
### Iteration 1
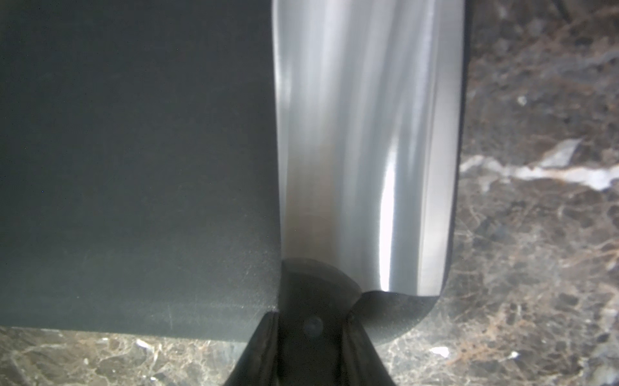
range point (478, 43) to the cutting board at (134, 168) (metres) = 0.142

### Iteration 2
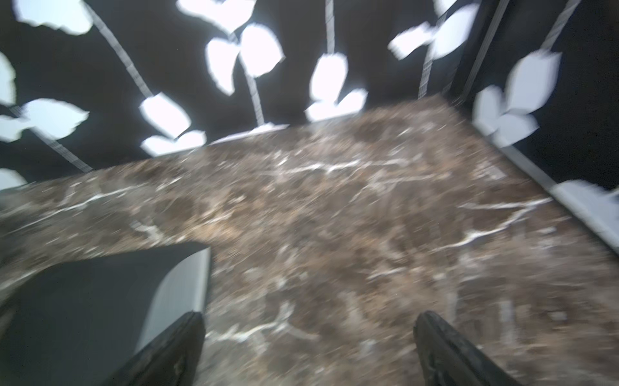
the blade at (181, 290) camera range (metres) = 0.272
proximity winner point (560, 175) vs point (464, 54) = point (560, 175)
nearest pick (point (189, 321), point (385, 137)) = point (189, 321)
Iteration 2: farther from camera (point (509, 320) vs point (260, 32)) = point (260, 32)
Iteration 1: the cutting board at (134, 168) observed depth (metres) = 0.091
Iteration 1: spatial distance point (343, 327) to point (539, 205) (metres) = 0.094
